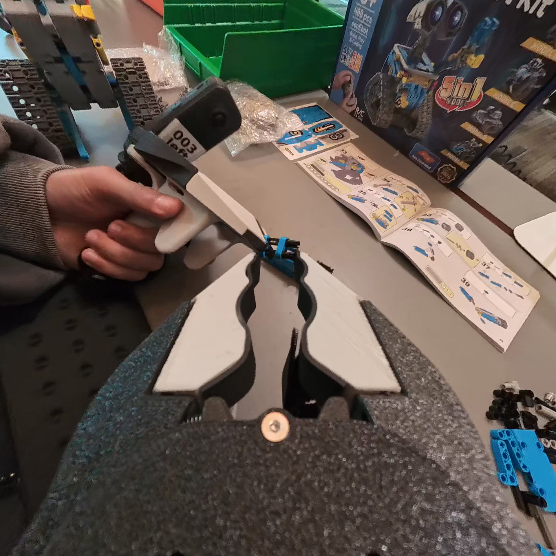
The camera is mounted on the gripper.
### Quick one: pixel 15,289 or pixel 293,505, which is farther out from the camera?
Pixel 15,289 sits farther back.

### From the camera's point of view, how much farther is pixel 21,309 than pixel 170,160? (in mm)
Around 42 mm, I think.

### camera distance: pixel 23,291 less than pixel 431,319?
yes

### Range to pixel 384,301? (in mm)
I'd say 274 mm.

